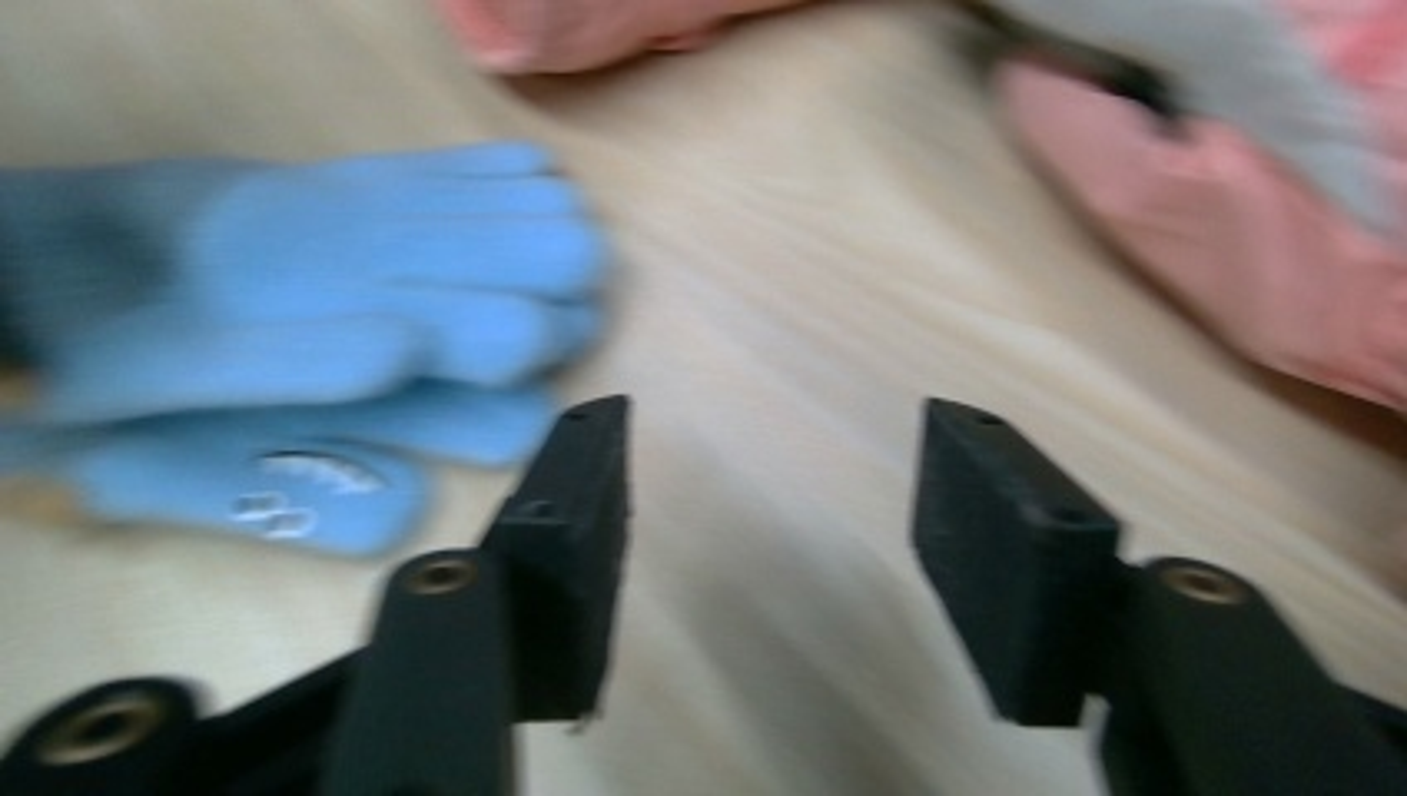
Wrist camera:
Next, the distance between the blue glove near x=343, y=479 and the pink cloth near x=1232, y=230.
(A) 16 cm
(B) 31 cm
A
